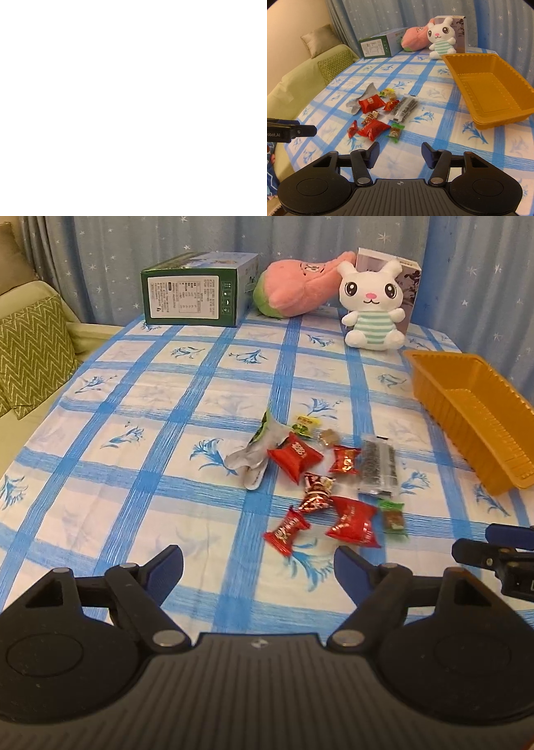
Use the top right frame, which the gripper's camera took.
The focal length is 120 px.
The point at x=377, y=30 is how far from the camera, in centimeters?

Somewhere near 99.0 centimeters.

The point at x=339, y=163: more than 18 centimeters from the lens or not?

No.

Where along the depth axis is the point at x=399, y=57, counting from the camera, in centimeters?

I'd say 57.2 centimeters.

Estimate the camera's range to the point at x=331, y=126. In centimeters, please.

The camera is 33.2 centimeters from the point at x=331, y=126.

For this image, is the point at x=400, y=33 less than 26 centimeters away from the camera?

No.

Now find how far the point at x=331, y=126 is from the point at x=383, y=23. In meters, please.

0.984 meters or so.

